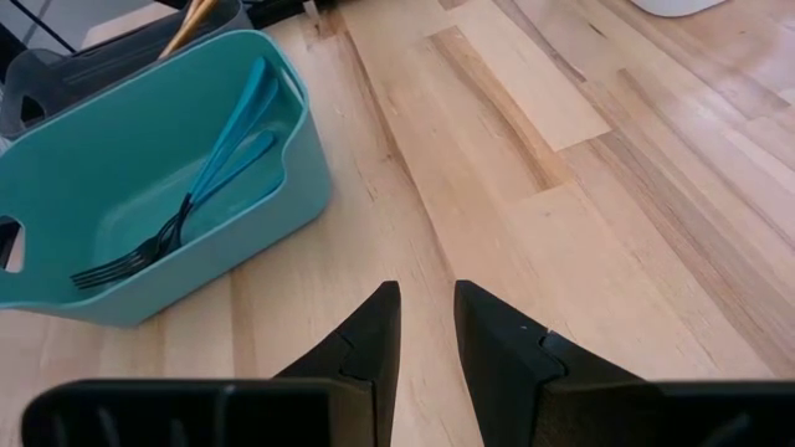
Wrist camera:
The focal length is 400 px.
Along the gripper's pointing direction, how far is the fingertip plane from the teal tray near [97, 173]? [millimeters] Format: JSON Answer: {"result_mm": 199}
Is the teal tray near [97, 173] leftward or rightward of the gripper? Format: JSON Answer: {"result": "left"}
